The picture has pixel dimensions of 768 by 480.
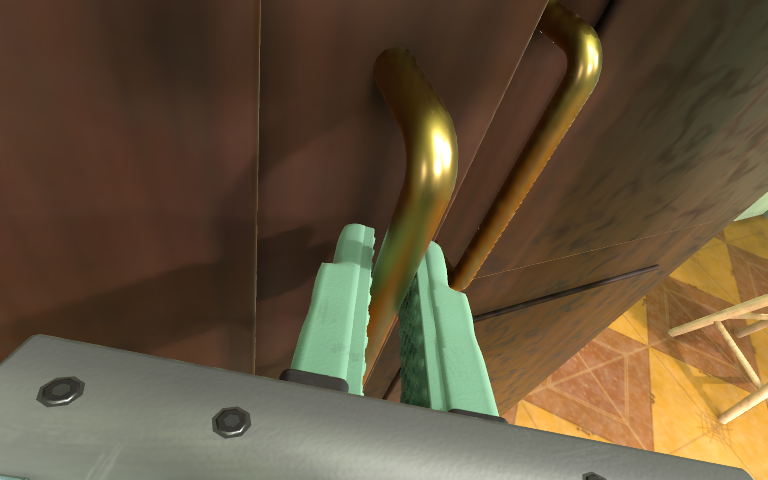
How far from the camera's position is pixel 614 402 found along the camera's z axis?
1353mm

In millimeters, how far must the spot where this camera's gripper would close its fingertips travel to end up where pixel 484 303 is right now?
276

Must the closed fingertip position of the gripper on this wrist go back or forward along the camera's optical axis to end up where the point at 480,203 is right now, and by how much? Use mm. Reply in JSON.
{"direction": "forward", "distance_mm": 119}

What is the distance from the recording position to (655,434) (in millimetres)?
1313

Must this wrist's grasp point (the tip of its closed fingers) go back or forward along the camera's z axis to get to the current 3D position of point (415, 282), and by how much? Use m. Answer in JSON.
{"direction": "back", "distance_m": 0.027}

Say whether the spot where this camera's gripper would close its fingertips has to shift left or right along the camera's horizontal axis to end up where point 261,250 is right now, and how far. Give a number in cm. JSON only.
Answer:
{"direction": "left", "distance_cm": 4.5}

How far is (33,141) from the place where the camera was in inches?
3.85

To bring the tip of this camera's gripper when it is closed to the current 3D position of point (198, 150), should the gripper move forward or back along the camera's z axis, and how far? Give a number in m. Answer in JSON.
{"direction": "back", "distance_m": 0.041}

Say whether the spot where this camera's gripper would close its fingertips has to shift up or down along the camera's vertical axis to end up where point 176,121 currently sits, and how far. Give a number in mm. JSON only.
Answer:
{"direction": "up", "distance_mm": 34}

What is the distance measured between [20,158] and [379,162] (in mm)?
92

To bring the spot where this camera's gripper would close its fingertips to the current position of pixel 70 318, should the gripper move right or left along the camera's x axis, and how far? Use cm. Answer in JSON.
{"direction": "left", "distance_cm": 10.6}

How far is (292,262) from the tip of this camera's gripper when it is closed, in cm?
4.0

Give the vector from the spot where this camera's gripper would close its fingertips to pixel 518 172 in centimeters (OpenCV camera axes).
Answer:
(5.9, -3.6, 4.2)

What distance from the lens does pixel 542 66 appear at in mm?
202

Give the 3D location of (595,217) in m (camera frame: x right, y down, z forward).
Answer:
(0.164, -0.017, 0.341)

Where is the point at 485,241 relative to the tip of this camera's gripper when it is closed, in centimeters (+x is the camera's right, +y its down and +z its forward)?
(5.1, -0.5, 7.4)

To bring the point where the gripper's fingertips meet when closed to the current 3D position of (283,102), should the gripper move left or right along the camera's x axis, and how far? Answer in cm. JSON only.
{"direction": "left", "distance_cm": 2.7}

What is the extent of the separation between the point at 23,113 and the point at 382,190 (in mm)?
97

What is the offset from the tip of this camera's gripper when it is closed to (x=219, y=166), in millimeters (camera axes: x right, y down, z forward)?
(-45, -26, -35)

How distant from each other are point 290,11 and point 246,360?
15.9cm
